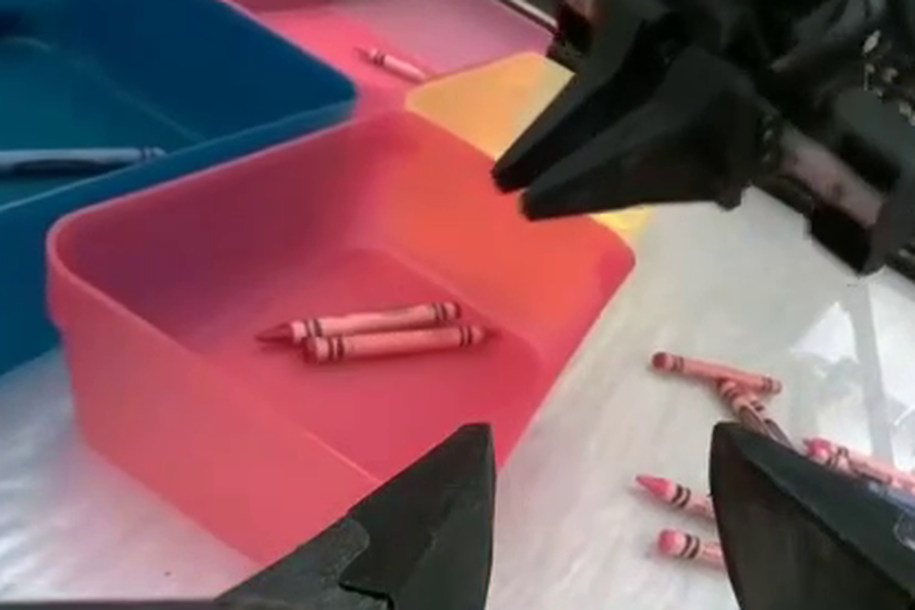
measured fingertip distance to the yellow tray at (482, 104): 37.1 cm
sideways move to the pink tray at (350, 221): Left: 9.8 cm
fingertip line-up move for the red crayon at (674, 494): Right: 4.7 cm, then down: 11.0 cm
